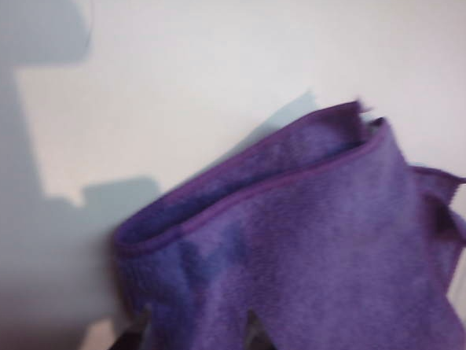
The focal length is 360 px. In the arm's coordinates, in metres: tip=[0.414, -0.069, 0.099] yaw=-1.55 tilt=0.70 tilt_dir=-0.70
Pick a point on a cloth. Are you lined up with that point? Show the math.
Cloth: at (306, 258)
Where the gripper would land if lowered vertically: (155, 283)
Gap right in the picture ≈ 0.072 m
Gap up in the picture ≈ 0.003 m
Picture right, in the arm's axes = (cos(yaw), sin(yaw)) = (cos(-1.55), sin(-1.55)) = (0.021, -1.000)
Picture up, in the arm's axes = (-sin(yaw), cos(yaw)) = (1.000, 0.021)
Move = gap right * picture right + gap up * picture up = 0.072 * (0.021, -1.000) + 0.003 * (1.000, 0.021) = (0.005, -0.072) m
New position = tip + move = (0.414, -0.069) + (0.005, -0.072) = (0.419, -0.141) m
Distance to move = sqrt(0.005^2 + (-0.072)^2) = 0.072 m
Lined up (within 0.02 m)? 0.072 >= 0.02, so no
